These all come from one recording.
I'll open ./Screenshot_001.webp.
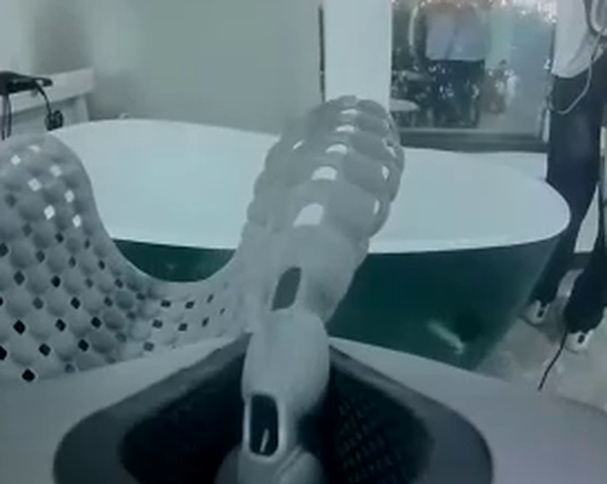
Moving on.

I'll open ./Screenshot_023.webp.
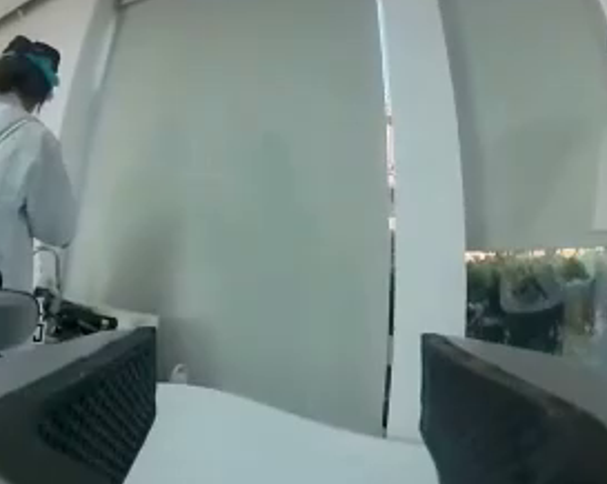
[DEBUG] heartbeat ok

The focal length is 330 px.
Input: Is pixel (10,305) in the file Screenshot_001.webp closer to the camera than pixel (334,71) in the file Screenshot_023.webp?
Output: yes
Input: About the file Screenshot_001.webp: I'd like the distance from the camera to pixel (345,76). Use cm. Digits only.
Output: 94.0
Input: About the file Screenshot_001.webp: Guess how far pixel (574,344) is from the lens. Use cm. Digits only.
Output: 91.6
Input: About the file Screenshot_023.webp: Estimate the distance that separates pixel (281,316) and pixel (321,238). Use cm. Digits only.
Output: 31.2
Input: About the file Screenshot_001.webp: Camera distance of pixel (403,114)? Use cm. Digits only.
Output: 131.4
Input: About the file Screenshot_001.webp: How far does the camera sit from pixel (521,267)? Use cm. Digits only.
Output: 58.3
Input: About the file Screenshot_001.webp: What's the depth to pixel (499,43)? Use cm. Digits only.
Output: 109.4
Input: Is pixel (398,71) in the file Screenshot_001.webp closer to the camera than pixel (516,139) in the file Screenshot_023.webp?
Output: no
